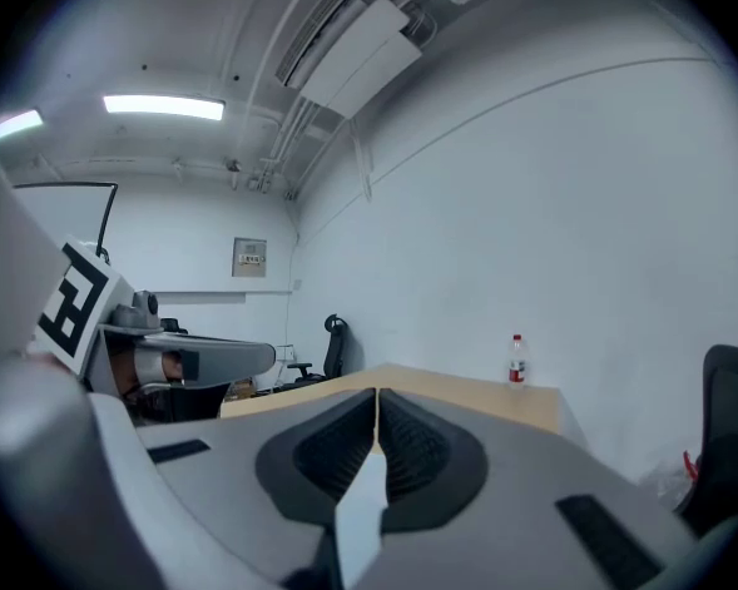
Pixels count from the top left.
> What's the camera's distance to the spot at (420, 181)?
[A] 154 centimetres
[B] 315 centimetres
[C] 108 centimetres
[D] 220 centimetres
C
> The spot at (461, 396) closer than 30 centimetres to the lens?
[A] No
[B] Yes
A
> For the spot at (415, 150) and the spot at (348, 327), which is farther from the camera?
[A] the spot at (415, 150)
[B] the spot at (348, 327)
B
